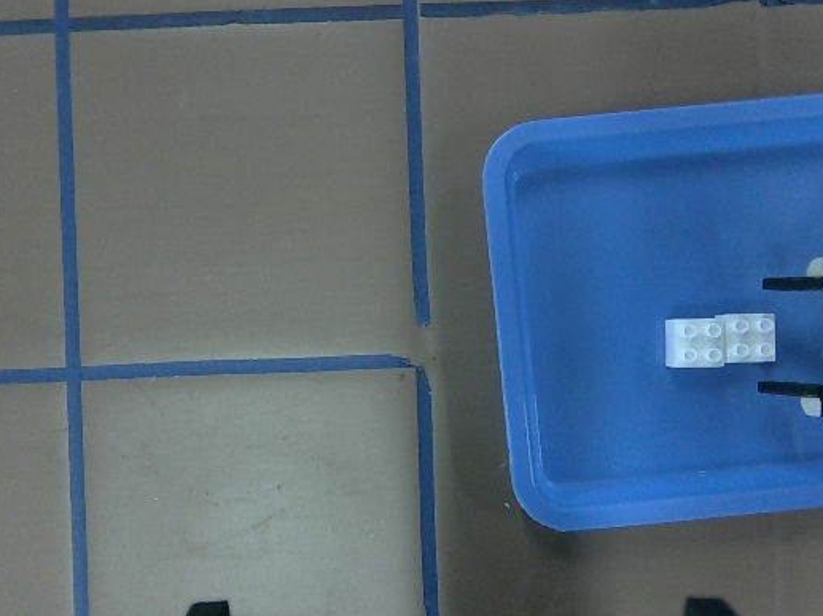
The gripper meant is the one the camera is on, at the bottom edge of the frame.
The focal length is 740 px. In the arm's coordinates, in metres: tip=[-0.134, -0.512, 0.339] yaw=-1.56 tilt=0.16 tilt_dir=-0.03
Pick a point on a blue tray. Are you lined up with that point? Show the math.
Blue tray: pixel (634, 220)
Spot straight below the gripper: (423, 448)
Offset right in the image: about 0.147 m
Offset up in the image: about 0.153 m
Image right, in the arm's axes = (cos(yaw), sin(yaw)) = (cos(-1.56), sin(-1.56)) = (0.011, -1.000)
Image up, in the arm's axes = (-sin(yaw), cos(yaw)) = (1.000, 0.011)
Move = offset right * image right + offset up * image up = 0.147 * (0.011, -1.000) + 0.153 * (1.000, 0.011) = (0.155, -0.145) m
Target = tip + move = (-0.134, -0.512) + (0.155, -0.145) = (0.021, -0.657) m
Distance to move = sqrt(0.155^2 + (-0.145)^2) = 0.212 m
Lined up (within 0.02 m)? 0.212 >= 0.02, so no
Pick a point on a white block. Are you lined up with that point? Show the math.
White block: pixel (694, 341)
Spot straight below the gripper: (423, 448)
Offset right in the image: about 0.179 m
Offset up in the image: about 0.069 m
Image right, in the arm's axes = (cos(yaw), sin(yaw)) = (cos(-1.56), sin(-1.56)) = (0.011, -1.000)
Image up, in the arm's axes = (-sin(yaw), cos(yaw)) = (1.000, 0.011)
Move = offset right * image right + offset up * image up = 0.179 * (0.011, -1.000) + 0.069 * (1.000, 0.011) = (0.071, -0.178) m
Target = tip + move = (-0.134, -0.512) + (0.071, -0.178) = (-0.063, -0.690) m
Distance to move = sqrt(0.071^2 + (-0.178)^2) = 0.192 m
Lined up (within 0.02 m)? 0.192 >= 0.02, so no
